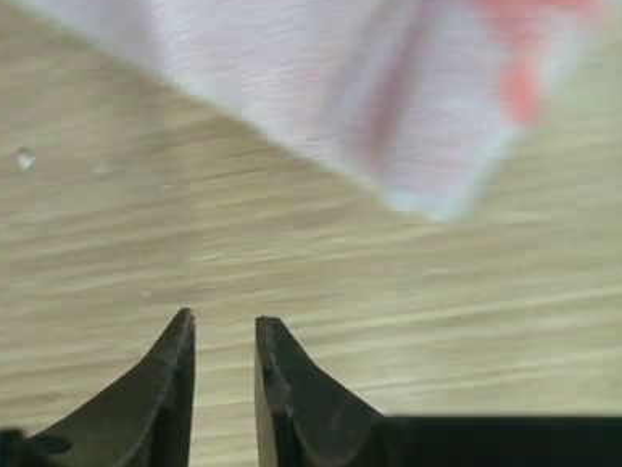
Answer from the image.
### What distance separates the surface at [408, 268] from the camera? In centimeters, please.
approx. 21.6 centimeters

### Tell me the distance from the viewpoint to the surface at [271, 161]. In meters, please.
approx. 0.196 meters

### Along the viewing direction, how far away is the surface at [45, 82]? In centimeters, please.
approx. 18.1 centimeters

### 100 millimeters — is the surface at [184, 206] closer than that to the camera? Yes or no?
no

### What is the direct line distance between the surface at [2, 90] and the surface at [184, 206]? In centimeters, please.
approx. 6.5 centimeters

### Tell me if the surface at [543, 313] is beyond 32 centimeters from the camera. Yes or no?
no

